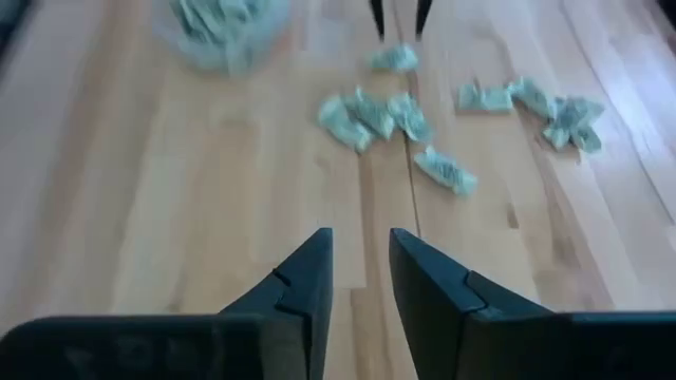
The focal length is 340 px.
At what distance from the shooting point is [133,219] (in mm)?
260

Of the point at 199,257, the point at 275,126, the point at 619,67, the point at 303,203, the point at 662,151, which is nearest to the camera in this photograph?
the point at 199,257

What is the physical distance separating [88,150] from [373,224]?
0.242 meters

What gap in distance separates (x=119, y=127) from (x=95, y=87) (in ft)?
0.175

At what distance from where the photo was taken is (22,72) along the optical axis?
1.016 ft

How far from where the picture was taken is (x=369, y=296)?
0.820ft

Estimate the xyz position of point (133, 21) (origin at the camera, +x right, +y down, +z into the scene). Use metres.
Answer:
(-0.206, -0.171, 0.348)

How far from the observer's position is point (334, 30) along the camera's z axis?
0.366 meters

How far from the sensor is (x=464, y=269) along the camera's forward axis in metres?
0.079

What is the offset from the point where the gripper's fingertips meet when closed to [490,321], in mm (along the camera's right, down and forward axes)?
(15, 4, -52)

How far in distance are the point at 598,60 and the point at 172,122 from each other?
1.478 ft

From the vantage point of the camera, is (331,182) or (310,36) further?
(310,36)

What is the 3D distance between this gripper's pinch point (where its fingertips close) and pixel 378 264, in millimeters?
158

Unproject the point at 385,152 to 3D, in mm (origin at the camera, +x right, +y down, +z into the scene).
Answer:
(44, -32, 304)

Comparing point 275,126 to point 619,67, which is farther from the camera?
point 619,67

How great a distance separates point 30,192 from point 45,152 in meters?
0.036

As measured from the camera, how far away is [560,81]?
361 millimetres

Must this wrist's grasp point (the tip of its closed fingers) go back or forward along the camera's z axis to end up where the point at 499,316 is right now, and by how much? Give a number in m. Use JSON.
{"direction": "back", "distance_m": 0.050}

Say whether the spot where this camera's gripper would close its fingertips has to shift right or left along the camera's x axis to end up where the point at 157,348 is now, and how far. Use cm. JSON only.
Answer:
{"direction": "left", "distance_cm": 2.9}

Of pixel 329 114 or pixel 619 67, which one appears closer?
pixel 329 114

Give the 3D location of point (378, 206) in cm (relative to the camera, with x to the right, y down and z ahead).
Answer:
(3.5, 1.4, 28.1)

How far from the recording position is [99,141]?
0.286 meters

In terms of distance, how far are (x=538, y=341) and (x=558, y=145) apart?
33.4cm

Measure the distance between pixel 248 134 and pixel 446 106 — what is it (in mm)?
189

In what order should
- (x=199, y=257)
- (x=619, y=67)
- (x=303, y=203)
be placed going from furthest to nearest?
(x=619, y=67) > (x=303, y=203) > (x=199, y=257)

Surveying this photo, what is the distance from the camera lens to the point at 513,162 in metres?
0.311

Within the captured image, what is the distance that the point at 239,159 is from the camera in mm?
290
